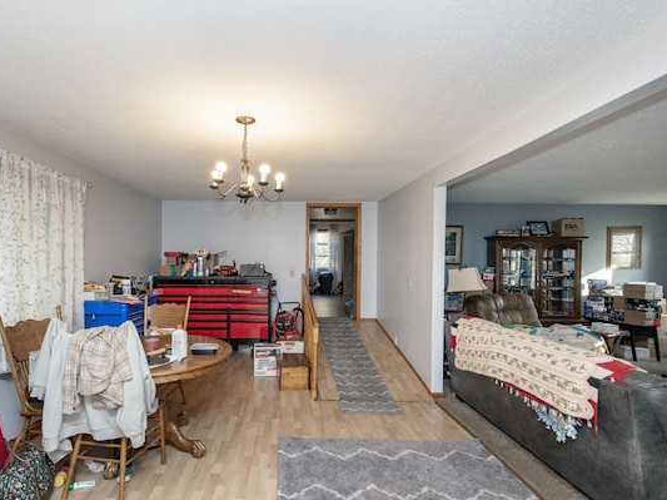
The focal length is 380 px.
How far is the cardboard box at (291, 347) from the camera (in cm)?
482.8
